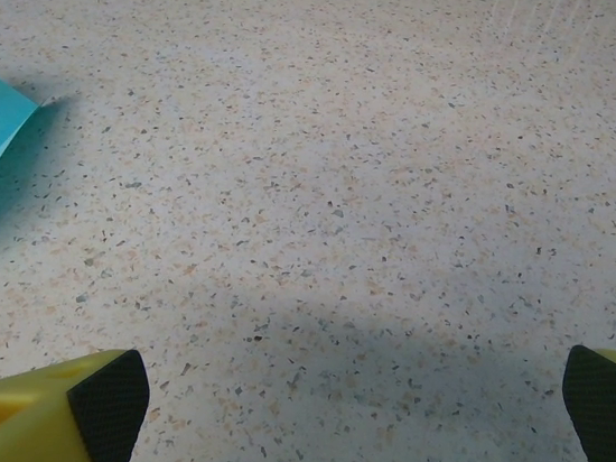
Q1. Which way should the end effector shift to line up with the light blue paper plane, left or right?
A1. Left

Q2. gripper pushed 300 millimetres where it points... still short of the light blue paper plane?
A2. No

